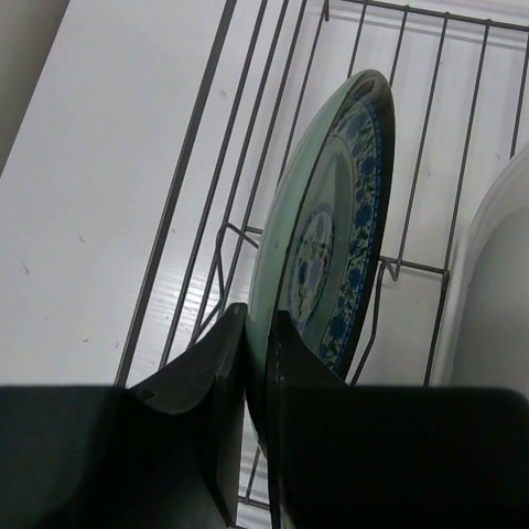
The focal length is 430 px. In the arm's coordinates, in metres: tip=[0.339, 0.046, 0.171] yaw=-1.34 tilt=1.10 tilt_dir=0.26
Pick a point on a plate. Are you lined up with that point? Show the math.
Plate: pixel (322, 237)
Spot straight below the gripper: (259, 316)
Offset right in the image ≈ 0.024 m
Offset up in the image ≈ 0.038 m
Image right, in the arm's axes = (cos(yaw), sin(yaw)) = (cos(-1.34), sin(-1.34)) = (0.229, -0.973)
Image up, in the arm's axes = (-sin(yaw), cos(yaw)) = (0.973, 0.229)
Move = offset right × image right + offset up × image up = 0.024 × (0.229, -0.973) + 0.038 × (0.973, 0.229) = (0.042, -0.015) m
Goal = tip + move = (0.339, 0.046) + (0.042, -0.015) = (0.381, 0.031) m
Distance to move = √(0.042² + (-0.015)²) = 0.045 m
Lined up (within 0.02 m)? 0.045 ≥ 0.02, so no
